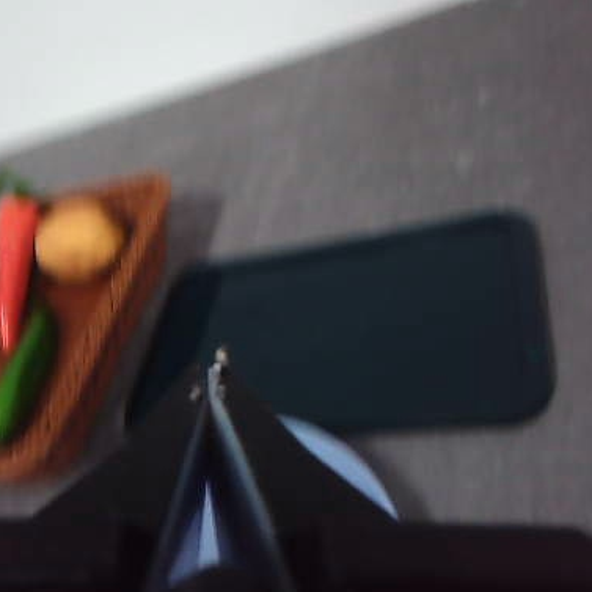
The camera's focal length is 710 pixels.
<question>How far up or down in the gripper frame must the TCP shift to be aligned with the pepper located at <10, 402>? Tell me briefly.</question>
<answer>You need 21.2 centimetres down.</answer>
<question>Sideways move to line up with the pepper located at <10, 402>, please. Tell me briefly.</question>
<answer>Something like 14.0 centimetres left.</answer>
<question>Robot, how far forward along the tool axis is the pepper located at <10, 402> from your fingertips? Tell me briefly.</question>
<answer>That'd be 31.4 centimetres.</answer>
